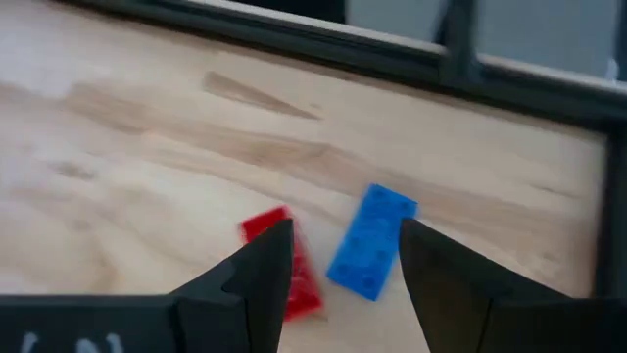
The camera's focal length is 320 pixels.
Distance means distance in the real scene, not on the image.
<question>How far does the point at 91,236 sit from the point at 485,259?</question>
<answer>Roughly 262 mm.</answer>
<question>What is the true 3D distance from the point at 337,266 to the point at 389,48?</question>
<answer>I get 170 mm.</answer>
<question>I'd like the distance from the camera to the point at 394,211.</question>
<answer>196 mm from the camera.</answer>
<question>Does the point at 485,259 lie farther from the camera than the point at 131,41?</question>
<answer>no</answer>
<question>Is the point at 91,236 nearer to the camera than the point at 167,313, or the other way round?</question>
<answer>Should be the point at 167,313.</answer>
